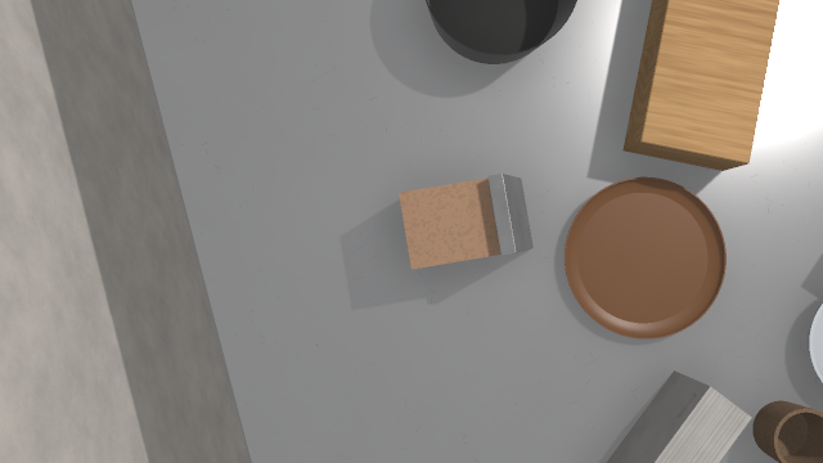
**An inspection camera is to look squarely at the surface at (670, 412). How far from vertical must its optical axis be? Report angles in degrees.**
90°

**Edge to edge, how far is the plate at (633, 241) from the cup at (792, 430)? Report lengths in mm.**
95 millimetres

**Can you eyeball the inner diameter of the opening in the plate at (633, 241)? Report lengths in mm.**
135 millimetres

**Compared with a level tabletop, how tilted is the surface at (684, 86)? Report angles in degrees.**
0°

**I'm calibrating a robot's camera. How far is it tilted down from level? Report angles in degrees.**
88°

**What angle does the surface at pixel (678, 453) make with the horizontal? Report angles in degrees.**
0°

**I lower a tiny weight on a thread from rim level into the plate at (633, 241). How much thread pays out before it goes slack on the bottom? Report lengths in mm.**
8 millimetres

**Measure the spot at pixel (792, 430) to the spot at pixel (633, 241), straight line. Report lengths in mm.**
210 millimetres

